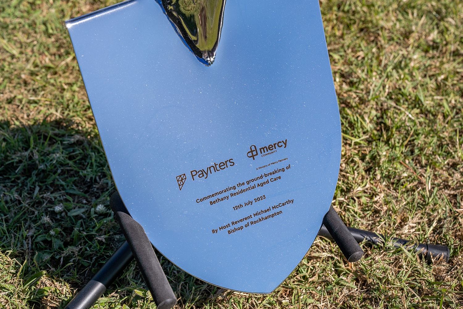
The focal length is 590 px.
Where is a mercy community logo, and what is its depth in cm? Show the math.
Location: (265, 149)
Edge pixels: (247, 154), (287, 142)
Span in pixels = √((287 - 247)² + (154 - 142)²) = 42 px
True span ≈ 4.0 cm
Distance = focal length · true span / span in pixels = 590 · 4.0 / 42 = 56.2 cm
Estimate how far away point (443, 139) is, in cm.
77.1
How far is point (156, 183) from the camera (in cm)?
53.0
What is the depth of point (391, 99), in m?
0.81
